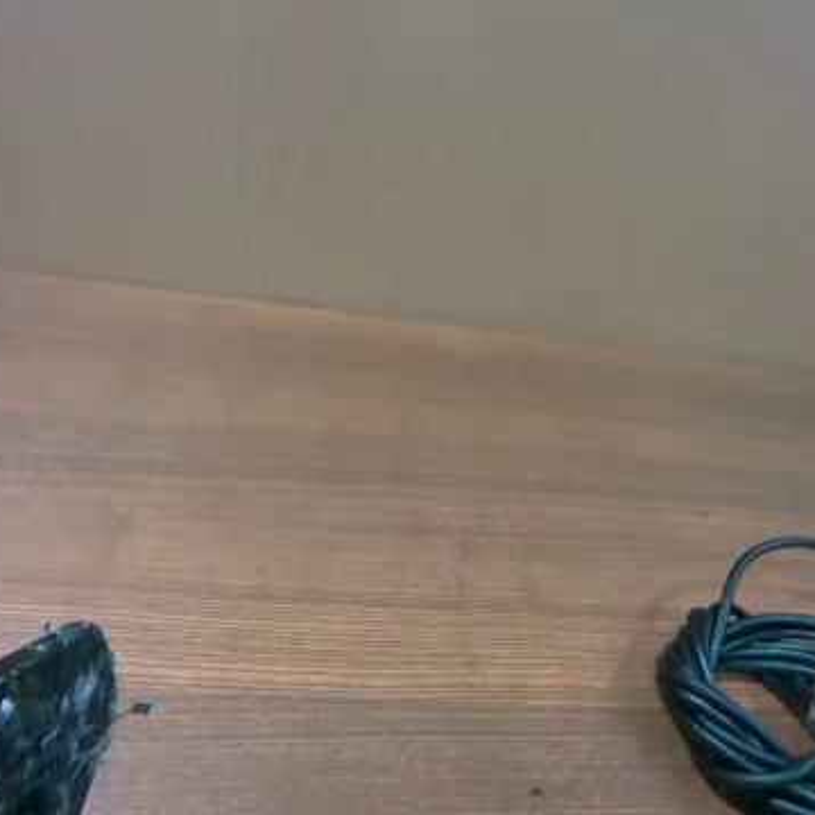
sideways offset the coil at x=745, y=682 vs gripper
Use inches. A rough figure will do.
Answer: 5 inches right
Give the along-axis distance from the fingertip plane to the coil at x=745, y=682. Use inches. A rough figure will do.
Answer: 7 inches
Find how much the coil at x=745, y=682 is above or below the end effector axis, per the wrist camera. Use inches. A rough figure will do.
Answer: 8 inches down
